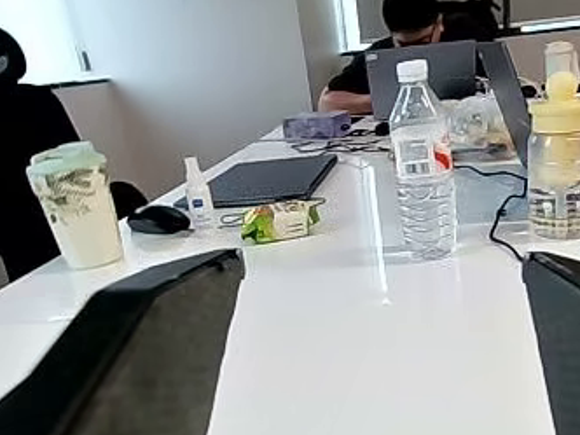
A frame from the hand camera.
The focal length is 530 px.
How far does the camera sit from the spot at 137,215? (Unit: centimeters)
About 88.7 centimeters.

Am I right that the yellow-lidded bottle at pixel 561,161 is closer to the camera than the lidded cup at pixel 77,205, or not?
Yes.

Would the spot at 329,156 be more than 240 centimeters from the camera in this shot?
No.

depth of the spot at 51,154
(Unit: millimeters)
About 749 millimeters.

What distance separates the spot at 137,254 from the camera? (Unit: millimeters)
About 786 millimeters.

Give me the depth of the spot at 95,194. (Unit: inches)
About 29.3 inches.

